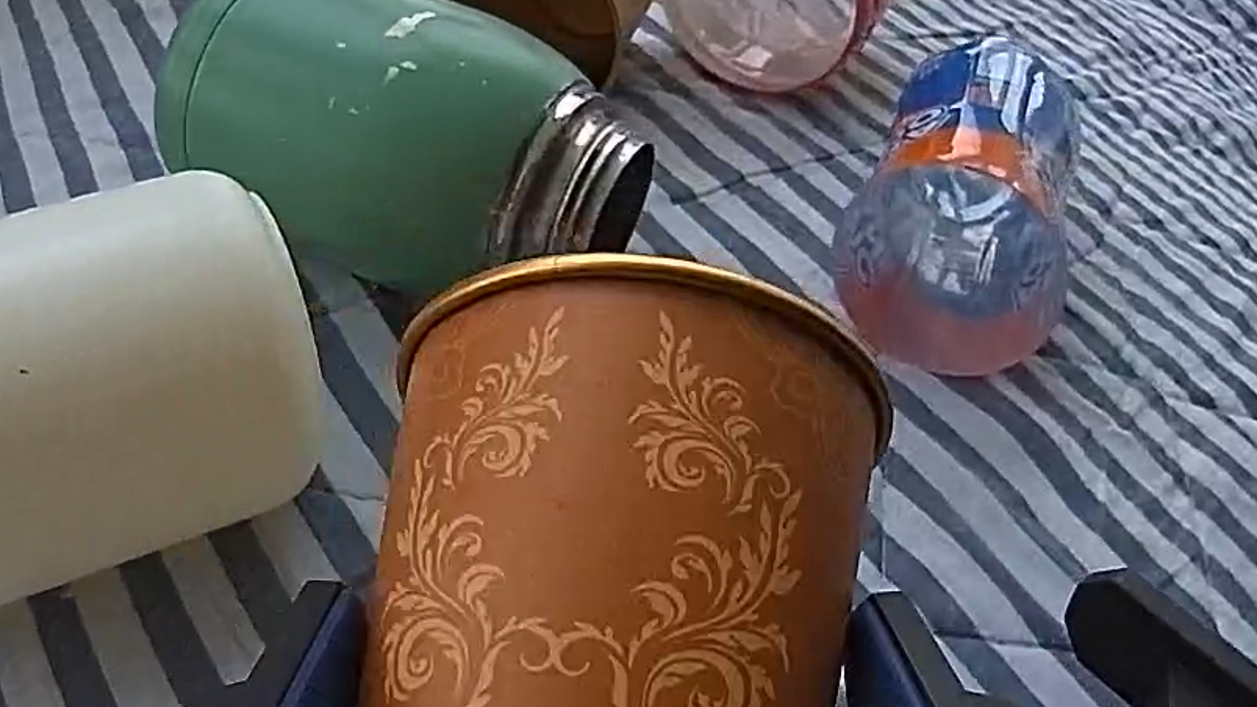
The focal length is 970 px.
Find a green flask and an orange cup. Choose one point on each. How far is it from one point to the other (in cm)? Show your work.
Green flask: pixel (415, 141), depth: about 21.5 cm
Orange cup: pixel (632, 460), depth: about 10.2 cm
Difference across the image: about 7.5 cm
Depth difference = 21.5 - 10.2 = 11.3 cm
Distance = sqrt(difference across the image^2 + depth difference^2) = sqrt(7.5^2 + 11.3^2) = 13.6 cm
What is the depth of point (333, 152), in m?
0.22
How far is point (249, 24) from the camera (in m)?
0.22
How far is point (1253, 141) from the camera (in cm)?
44.8
